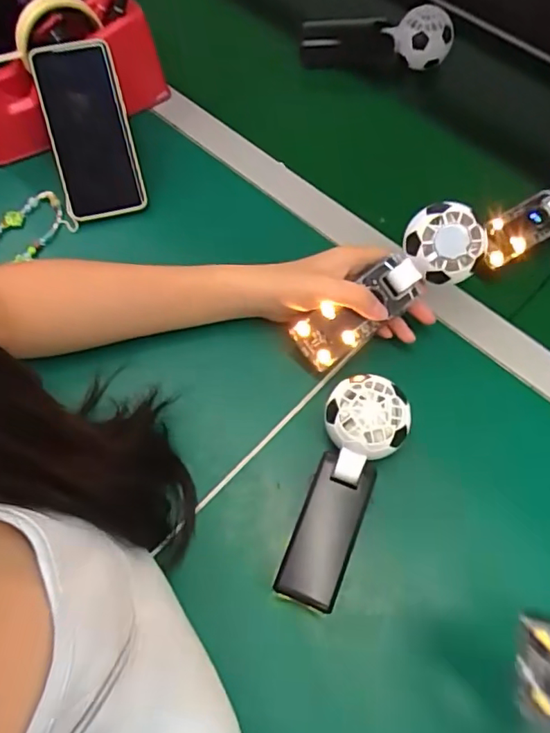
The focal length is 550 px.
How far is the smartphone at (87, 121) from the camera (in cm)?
51.8
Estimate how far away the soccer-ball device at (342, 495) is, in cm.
39.6
